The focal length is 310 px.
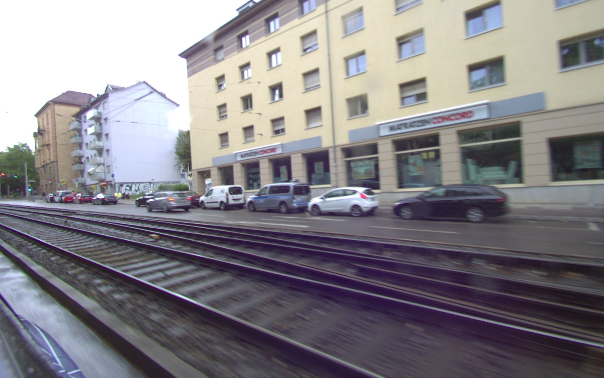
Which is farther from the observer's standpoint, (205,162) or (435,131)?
(205,162)

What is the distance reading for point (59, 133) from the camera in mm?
65714

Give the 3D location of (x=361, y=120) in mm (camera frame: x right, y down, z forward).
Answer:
(4240, -4320, 20738)

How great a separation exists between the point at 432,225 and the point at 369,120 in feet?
35.6

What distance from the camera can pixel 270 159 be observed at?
26.9m

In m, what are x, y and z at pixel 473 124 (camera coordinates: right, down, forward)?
(9.20, -3.22, 16.41)

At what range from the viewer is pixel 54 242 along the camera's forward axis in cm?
953

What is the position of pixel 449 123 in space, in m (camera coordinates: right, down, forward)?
(8.30, -3.41, 17.16)

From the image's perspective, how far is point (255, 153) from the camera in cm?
2765

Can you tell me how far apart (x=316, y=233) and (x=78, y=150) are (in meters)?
69.3

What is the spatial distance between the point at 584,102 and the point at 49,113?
84.1 m

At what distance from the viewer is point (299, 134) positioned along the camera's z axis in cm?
2429

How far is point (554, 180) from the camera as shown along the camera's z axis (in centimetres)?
1462

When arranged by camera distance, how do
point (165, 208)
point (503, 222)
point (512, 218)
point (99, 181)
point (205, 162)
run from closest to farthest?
point (503, 222)
point (512, 218)
point (165, 208)
point (205, 162)
point (99, 181)

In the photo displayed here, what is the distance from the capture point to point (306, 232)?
958 centimetres

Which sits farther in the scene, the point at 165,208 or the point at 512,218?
the point at 165,208

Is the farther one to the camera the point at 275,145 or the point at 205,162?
the point at 205,162

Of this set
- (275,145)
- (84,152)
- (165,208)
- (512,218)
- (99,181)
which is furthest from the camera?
(84,152)

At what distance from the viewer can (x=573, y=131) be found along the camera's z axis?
13.8 metres

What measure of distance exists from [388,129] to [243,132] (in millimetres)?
14413

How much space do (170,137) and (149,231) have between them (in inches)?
2154

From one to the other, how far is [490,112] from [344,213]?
8.87 meters

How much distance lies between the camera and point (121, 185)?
177 feet
